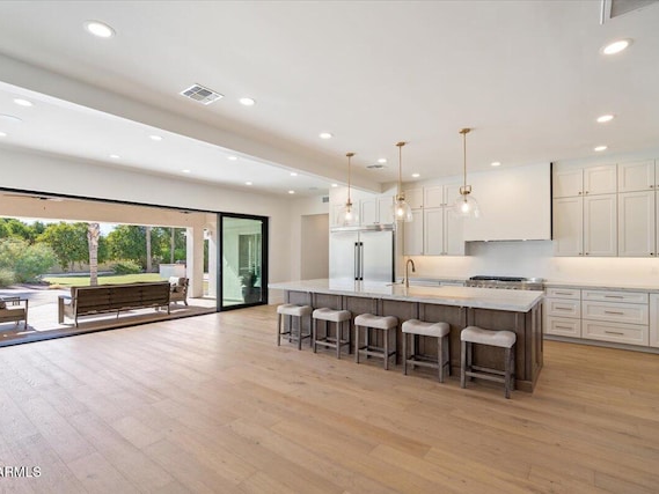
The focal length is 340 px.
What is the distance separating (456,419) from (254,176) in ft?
17.3

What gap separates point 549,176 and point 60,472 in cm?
653

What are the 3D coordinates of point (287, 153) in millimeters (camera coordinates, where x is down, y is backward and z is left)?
(-1316, -4817, 587)

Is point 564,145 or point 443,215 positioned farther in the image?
point 443,215

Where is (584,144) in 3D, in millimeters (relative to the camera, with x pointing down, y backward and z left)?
(-1340, -4487, -3307)

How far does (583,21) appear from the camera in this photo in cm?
211

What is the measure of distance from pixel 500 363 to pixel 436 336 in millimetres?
727

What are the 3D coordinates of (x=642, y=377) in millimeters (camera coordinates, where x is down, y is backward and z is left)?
(1396, -3693, -3337)

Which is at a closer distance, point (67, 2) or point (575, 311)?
point (67, 2)

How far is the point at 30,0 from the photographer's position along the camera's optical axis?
76.1 inches

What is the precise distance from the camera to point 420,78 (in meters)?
2.81

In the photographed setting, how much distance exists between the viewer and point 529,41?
91.0 inches

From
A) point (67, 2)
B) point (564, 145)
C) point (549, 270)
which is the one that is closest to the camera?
point (67, 2)

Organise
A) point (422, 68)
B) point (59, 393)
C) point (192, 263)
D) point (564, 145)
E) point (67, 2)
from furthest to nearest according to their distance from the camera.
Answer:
point (192, 263)
point (564, 145)
point (59, 393)
point (422, 68)
point (67, 2)

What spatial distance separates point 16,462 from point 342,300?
3374mm

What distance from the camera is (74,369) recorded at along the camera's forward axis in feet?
13.0

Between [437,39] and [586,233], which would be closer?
[437,39]

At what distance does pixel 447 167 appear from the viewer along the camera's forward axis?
569cm

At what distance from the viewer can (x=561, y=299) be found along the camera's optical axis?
5.09 m

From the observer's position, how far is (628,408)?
2.96 m

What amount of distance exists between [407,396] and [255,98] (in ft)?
10.2

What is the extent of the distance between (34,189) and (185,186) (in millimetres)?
2457

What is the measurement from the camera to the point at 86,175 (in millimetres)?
5563
